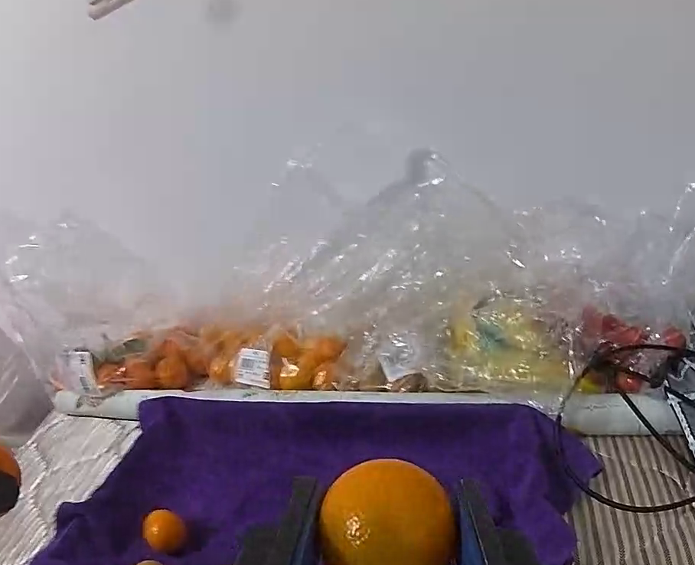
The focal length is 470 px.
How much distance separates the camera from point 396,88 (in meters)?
0.448

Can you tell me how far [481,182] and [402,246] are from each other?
10.9cm

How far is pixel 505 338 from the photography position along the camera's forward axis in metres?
0.363

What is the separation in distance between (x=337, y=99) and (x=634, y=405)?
0.396 metres

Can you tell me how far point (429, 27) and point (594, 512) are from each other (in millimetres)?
449

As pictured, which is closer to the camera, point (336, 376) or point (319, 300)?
point (336, 376)

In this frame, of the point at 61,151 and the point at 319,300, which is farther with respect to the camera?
the point at 61,151

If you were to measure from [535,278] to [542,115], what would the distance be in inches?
6.85

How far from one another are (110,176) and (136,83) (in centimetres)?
12.6

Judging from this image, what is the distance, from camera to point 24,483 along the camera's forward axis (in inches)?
15.61

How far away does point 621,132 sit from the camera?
0.407m

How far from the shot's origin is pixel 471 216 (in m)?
0.433

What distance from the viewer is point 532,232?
1.315ft

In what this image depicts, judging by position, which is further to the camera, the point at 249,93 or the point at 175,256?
the point at 175,256

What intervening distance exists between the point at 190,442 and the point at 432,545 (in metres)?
0.355

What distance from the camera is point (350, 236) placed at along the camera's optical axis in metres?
0.470

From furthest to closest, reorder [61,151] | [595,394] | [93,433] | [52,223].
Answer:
[61,151], [93,433], [52,223], [595,394]

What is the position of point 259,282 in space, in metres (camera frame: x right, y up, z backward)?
(-0.092, 0.001, -0.486)

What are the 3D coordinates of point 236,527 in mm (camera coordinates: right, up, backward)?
(-84, -174, -303)

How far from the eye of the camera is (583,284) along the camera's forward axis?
0.352 metres

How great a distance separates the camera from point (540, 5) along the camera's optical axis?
0.383 metres

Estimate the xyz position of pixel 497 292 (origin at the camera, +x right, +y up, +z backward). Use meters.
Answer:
(0.130, -0.006, -0.397)

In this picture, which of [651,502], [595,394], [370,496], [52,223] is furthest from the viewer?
[52,223]
